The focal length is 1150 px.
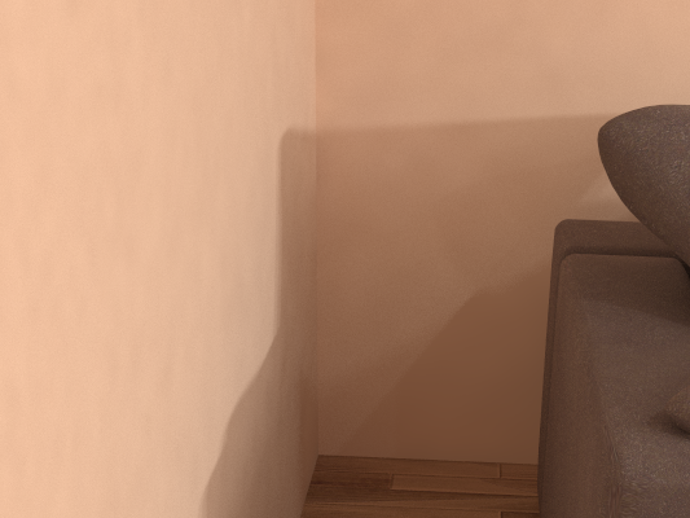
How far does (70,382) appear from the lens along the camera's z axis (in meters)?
1.16

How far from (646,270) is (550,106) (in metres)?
0.65

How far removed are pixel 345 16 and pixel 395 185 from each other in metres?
0.43

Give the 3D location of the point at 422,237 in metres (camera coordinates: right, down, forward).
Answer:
(0.20, -0.05, 2.91)

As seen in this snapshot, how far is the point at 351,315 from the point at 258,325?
851 mm

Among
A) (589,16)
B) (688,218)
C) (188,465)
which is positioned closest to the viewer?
(188,465)

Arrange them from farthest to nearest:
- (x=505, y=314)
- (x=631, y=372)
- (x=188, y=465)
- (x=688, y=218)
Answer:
(x=505, y=314) > (x=688, y=218) > (x=631, y=372) > (x=188, y=465)

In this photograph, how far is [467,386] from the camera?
9.92 feet

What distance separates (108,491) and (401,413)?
1.84m

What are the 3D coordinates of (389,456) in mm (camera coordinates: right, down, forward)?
(120, 539, 3113)

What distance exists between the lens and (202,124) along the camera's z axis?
1.68m

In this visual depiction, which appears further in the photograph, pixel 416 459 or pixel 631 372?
pixel 416 459

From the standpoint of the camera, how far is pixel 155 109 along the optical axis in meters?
1.44

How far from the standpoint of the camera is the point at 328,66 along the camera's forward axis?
281 centimetres

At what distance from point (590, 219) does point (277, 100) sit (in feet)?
3.12

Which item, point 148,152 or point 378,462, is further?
point 378,462

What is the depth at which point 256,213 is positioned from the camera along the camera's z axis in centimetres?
212

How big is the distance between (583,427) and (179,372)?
63cm

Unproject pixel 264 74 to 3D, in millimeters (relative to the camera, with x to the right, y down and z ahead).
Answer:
(-145, -337, 2151)

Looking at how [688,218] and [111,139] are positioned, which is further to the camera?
[688,218]

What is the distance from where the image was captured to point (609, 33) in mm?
2708

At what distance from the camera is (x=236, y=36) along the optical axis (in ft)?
6.21

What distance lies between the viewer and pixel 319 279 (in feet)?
9.77
